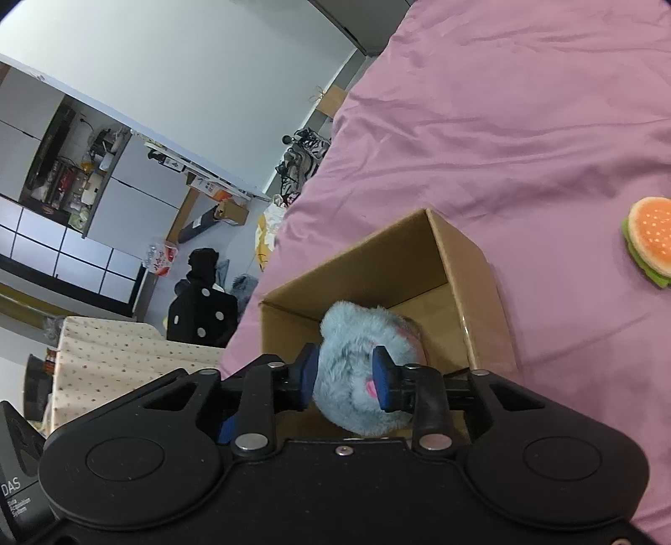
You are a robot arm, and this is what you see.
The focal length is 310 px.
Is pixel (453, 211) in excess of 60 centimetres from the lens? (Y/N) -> N
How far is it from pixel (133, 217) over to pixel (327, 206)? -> roughly 211.8 centimetres
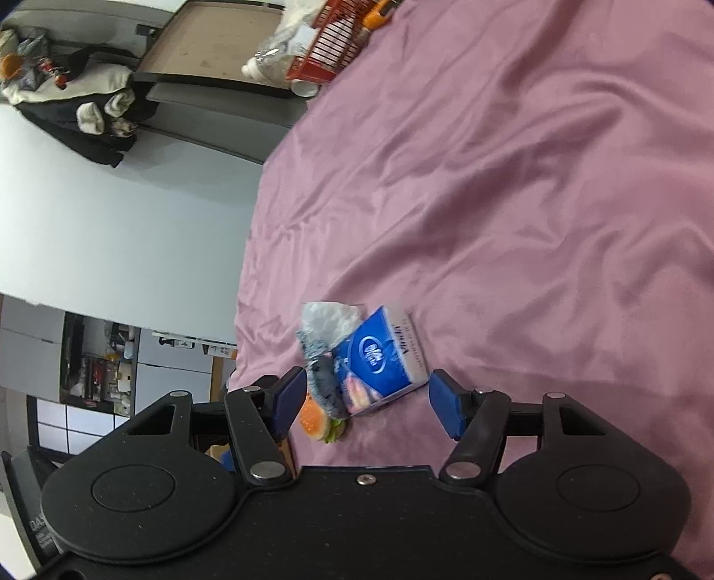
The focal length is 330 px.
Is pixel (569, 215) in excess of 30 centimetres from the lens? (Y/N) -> N
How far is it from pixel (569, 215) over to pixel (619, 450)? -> roughly 10.9 centimetres
